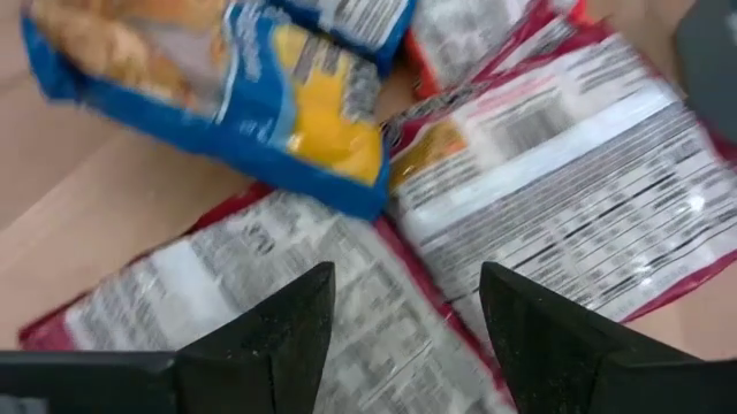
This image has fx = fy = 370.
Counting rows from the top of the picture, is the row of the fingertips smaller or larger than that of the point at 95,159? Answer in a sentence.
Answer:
The row number is larger for the fingertips.
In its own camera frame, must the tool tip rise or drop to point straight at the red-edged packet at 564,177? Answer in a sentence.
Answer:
Judging by the wrist camera, the tool tip reaches alignment with the red-edged packet at 564,177 by moving up.
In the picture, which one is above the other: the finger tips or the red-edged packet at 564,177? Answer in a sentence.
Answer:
The red-edged packet at 564,177 appears above the finger tips in the picture.
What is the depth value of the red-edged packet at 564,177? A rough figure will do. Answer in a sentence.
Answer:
The red-edged packet at 564,177 appears at a camera distance of 134 mm.
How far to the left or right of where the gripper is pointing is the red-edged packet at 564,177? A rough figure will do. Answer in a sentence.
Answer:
The horizontal offset in the image from the tool tip to the red-edged packet at 564,177 is 60 mm right.
